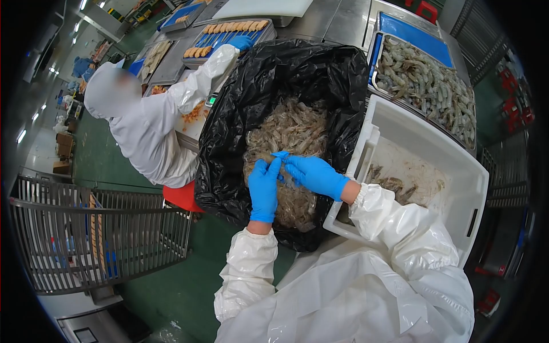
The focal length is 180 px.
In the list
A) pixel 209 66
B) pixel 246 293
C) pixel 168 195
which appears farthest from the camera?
pixel 168 195

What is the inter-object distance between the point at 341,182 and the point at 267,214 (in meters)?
0.15

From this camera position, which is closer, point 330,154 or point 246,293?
point 246,293

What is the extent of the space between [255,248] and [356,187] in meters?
0.23

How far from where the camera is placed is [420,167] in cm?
51.7

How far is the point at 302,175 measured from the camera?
33.5cm

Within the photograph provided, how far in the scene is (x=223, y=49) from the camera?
56.4cm

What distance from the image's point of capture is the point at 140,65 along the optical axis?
3.753 ft

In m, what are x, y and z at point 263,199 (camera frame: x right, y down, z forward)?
(-0.019, 0.061, 0.337)

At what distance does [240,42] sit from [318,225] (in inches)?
30.88

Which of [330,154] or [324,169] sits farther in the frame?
[330,154]

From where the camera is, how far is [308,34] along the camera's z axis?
0.77 metres

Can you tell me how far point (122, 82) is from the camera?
411 millimetres

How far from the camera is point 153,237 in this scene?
3.201 ft

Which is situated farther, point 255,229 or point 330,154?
point 330,154

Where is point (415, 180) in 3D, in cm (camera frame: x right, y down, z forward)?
(55.6, 4.9, 52.1)

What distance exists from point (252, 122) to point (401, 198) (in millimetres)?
613

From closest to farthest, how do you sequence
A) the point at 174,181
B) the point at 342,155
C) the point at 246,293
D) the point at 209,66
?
the point at 246,293 < the point at 342,155 < the point at 209,66 < the point at 174,181

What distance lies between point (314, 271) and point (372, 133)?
0.37 metres

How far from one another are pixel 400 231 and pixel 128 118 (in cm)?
85.2

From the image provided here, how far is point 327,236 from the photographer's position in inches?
17.59

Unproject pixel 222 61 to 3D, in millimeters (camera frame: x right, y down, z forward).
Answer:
(-191, -409, 564)

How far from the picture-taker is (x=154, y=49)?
3.499ft
